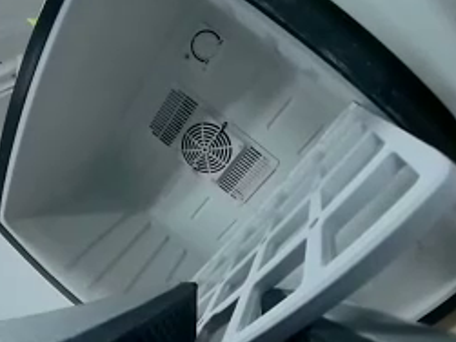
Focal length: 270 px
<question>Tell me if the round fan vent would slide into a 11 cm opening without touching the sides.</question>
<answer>yes</answer>
